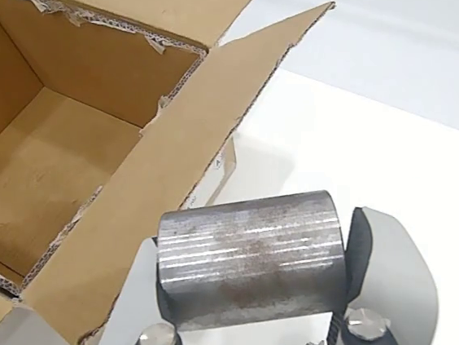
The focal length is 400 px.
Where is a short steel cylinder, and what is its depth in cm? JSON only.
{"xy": [261, 259], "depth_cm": 10.2}
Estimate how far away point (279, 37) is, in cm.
24.6
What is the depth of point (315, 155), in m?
0.453
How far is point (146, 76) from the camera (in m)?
0.383
